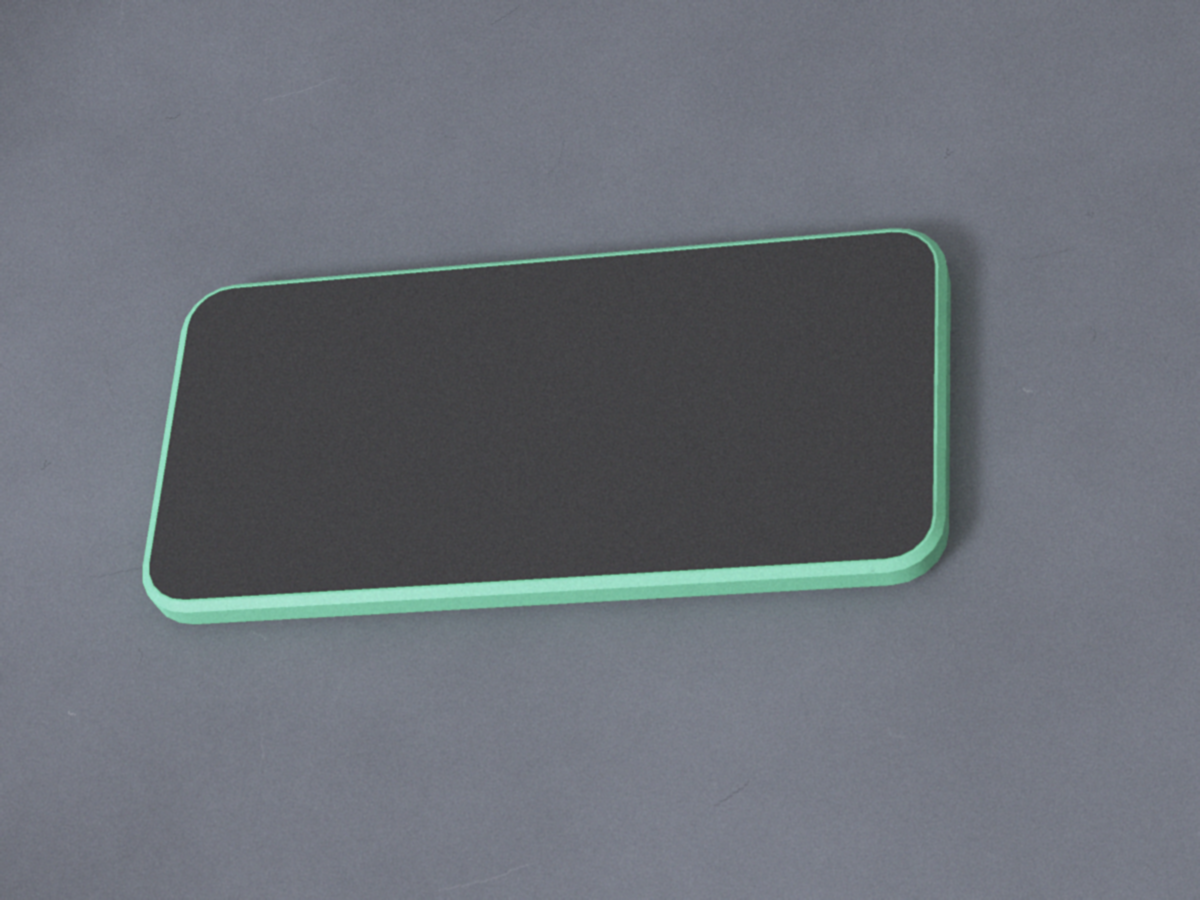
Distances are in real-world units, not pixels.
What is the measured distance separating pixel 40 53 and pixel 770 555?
23.2cm

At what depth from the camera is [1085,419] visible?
0.56 m

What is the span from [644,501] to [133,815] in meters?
0.12

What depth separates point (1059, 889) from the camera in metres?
0.51

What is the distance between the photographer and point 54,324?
0.63m

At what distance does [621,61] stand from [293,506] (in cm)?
12.5

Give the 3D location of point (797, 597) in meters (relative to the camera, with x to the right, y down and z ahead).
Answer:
(0.037, 0.028, 0.554)

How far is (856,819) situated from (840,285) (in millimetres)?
111

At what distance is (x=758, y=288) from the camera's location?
0.58 metres

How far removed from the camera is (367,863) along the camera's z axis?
54.7cm

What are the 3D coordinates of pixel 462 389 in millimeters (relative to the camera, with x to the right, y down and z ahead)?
(-28, -12, 587)

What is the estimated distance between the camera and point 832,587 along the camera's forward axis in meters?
0.55

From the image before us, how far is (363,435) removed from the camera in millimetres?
587

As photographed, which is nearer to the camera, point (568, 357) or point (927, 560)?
point (927, 560)

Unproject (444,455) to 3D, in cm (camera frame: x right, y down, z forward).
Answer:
(-3.1, 0.1, 58.0)

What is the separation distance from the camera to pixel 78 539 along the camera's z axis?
0.60 meters

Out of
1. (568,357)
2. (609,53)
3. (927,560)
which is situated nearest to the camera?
(927,560)

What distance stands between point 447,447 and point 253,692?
6.1 centimetres

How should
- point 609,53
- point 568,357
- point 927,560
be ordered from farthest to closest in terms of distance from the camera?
point 609,53
point 568,357
point 927,560

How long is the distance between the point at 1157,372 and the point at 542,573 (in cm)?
12.4

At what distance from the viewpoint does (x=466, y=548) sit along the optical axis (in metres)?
0.57

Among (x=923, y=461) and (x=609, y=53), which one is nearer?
(x=923, y=461)

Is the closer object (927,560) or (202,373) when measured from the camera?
(927,560)
